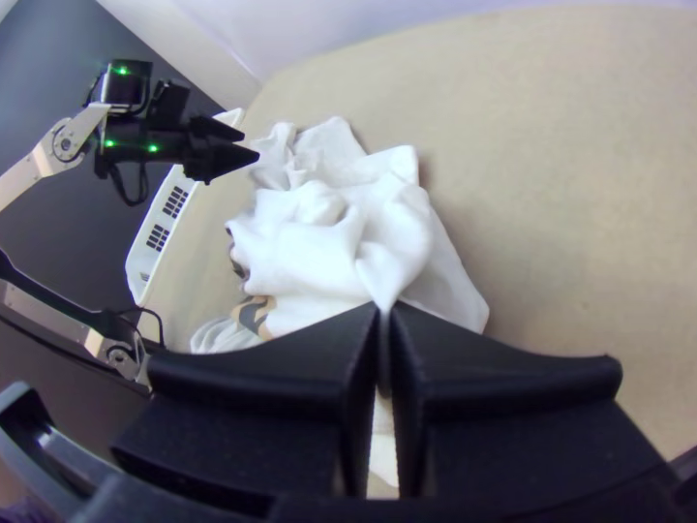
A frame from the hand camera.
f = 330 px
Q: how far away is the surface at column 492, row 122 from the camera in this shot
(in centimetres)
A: 27.4 centimetres
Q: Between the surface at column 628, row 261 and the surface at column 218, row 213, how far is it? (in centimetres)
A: 59.3 centimetres
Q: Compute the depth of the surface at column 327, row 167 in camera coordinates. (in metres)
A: 0.360 metres
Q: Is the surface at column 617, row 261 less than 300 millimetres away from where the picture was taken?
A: Yes
